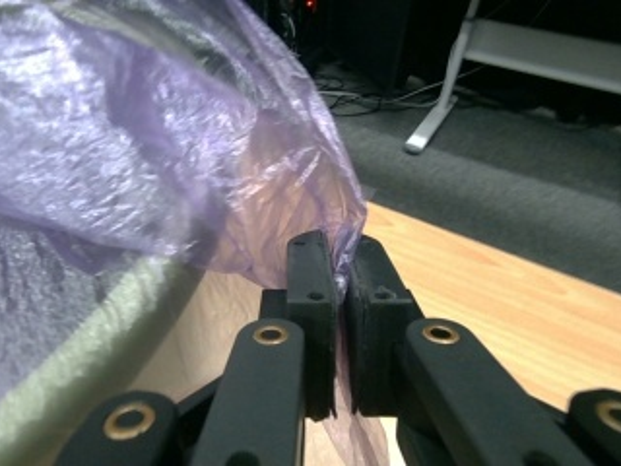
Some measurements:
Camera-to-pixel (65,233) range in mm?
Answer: Roughly 186 millimeters.
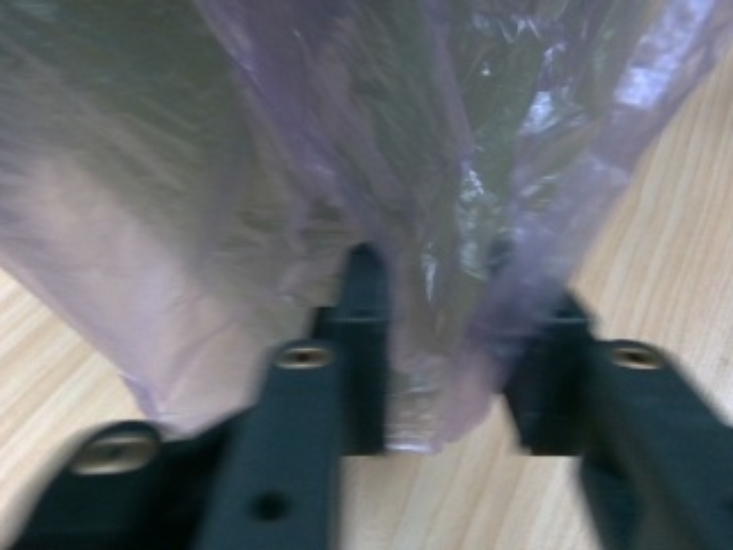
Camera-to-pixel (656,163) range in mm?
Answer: Roughly 252 millimeters.
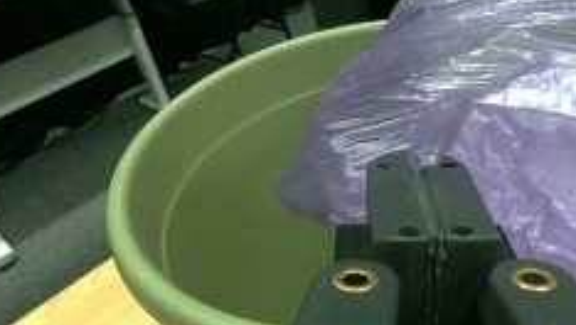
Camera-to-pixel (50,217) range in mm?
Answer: Roughly 1785 millimeters.
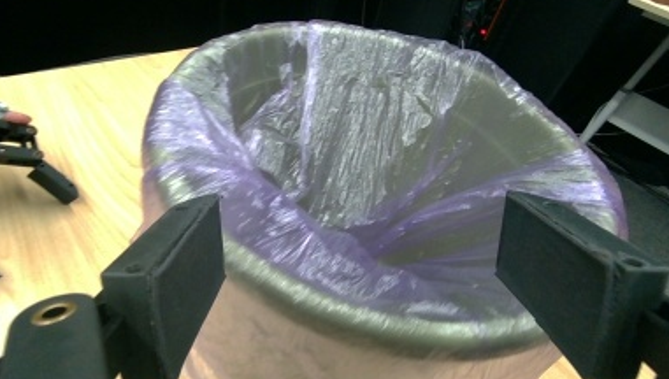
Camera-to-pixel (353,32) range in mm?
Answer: Roughly 243 millimeters.
